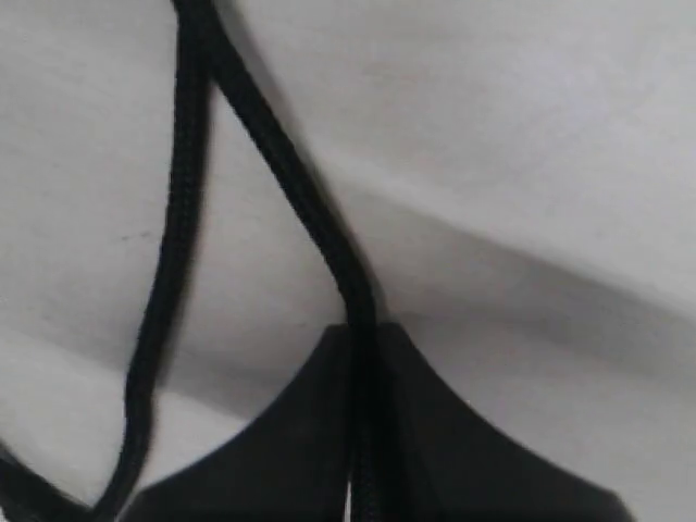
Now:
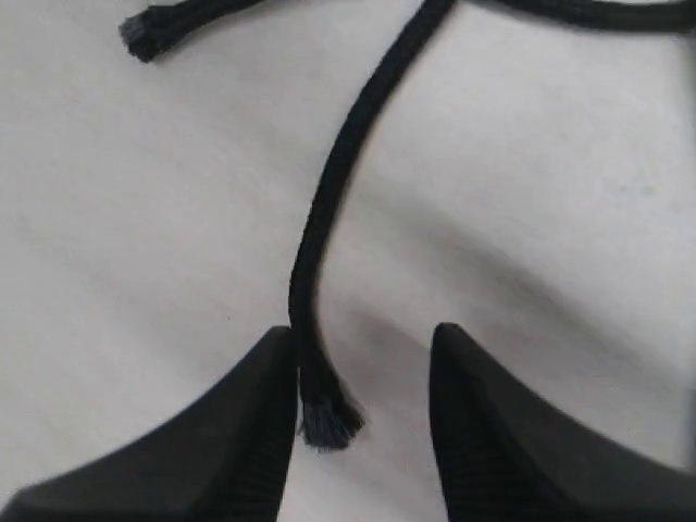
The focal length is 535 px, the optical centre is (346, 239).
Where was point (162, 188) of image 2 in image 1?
out of view
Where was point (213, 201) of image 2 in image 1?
out of view
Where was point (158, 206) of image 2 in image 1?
out of view
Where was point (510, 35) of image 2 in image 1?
out of view
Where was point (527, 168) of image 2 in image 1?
[35, 228]
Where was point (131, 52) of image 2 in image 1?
out of view
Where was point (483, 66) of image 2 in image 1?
out of view
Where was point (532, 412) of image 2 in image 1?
on the gripper
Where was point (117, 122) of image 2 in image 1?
out of view
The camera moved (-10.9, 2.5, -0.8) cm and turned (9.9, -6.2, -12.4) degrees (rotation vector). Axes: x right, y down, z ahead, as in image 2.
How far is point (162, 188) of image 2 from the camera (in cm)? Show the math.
Match in image 1: out of view, so can't triangulate
Depth ≈ 17.6 cm
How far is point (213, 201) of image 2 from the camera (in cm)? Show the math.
Match in image 1: out of view, so can't triangulate
Depth ≈ 17.1 cm
